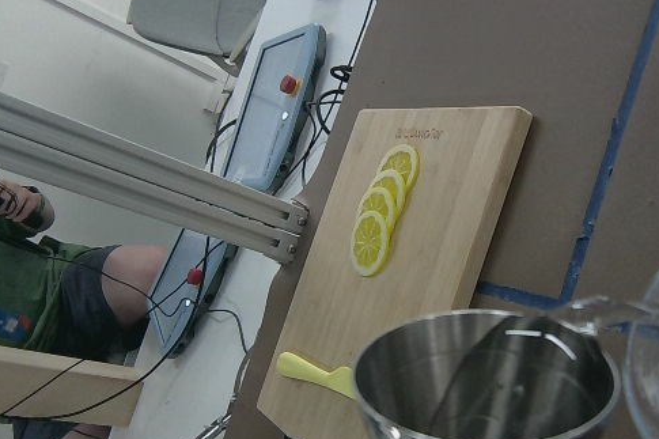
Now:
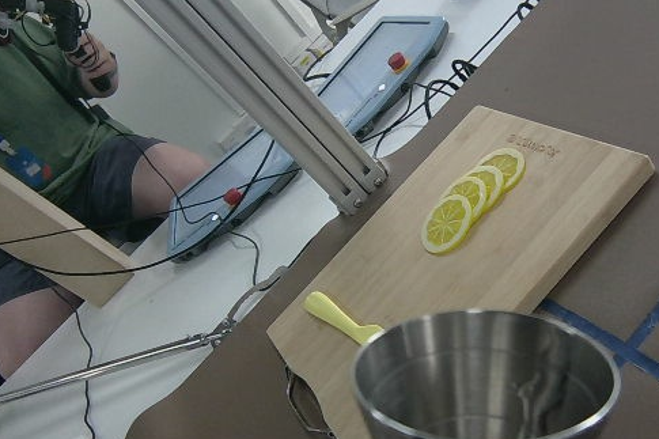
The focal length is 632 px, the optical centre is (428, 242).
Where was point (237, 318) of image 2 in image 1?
[240, 393]
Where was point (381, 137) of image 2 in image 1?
[303, 165]
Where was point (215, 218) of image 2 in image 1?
[188, 303]
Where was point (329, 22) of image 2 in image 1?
[227, 60]
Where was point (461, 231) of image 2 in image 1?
[383, 246]
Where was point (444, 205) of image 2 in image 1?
[361, 226]
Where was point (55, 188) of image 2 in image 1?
[39, 333]
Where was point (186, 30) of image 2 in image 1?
[47, 170]
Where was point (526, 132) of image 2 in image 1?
[409, 122]
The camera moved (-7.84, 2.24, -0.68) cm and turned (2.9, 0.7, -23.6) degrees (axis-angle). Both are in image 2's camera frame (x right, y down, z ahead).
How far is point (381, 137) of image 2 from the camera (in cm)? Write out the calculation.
In image 1: (303, 165)
Lens distortion: small
Corrected for the turn = (303, 165) rotated by (-2.9, -0.7, 23.6) degrees = (331, 151)
Disparity in x = 331 - 381 = -50 px
Pixels from centre = 331 - 428 = -97 px
Depth = (focal length * move right - pixels from centre * move ahead) / disparity = (632 * (-7.84) - (-97) * (-0.68)) / (-50) = (-4954.88 - 65.96) / (-50) = -5020.84 / (-50) = 100.4 cm
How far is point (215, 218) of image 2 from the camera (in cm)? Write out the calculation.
In image 1: (188, 303)
Lens distortion: small
Corrected for the turn = (188, 303) rotated by (-2.9, -0.7, 23.6) degrees = (168, 231)
Disparity in x = 168 - 215 = -47 px
Pixels from centre = 168 - 428 = -260 px
Depth = (focal length * move right - pixels from centre * move ahead) / disparity = (632 * (-7.84) - (-260) * (-0.68)) / (-47) = (-4954.88 - 176.8) / (-47) = -5131.68 / (-47) = 109.2 cm
